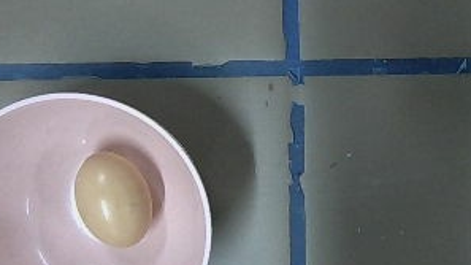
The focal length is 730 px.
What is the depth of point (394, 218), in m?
0.47
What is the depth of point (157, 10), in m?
0.45
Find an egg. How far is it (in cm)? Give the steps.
Pixel: (116, 200)
Edges: (114, 153), (114, 246)
Size in the image = 246 - 153 = 93 px
Actual size: about 5.5 cm
Depth = focal length * actual size / size in the image = 730 * 5.5 / 93 = 43.2 cm
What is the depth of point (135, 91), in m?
0.46
